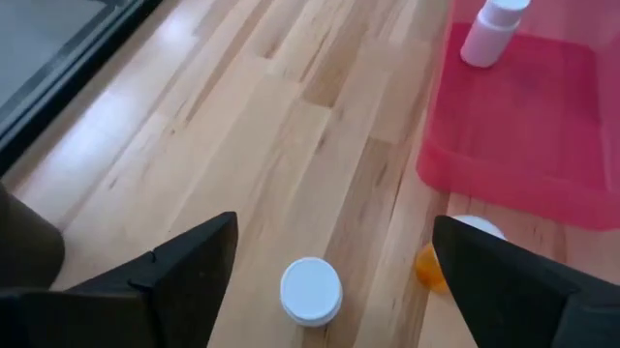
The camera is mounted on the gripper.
Which one is farther, camera-wise: the point at (189,164) or the point at (270,74)?
The point at (270,74)
What is the depth separation between the point at (117,237) and the point at (521,84), the farther of the two?
About 60 mm
What's the camera's distance to the point at (180,172)?
About 305 mm
Could you check if the point at (568,127) is closer to the camera than 460 mm?
Yes
What's the length of the vector from the point at (568,127) to the point at (270,74)?
About 315 mm
Let me know the depth of the point at (175,132).
About 326 mm
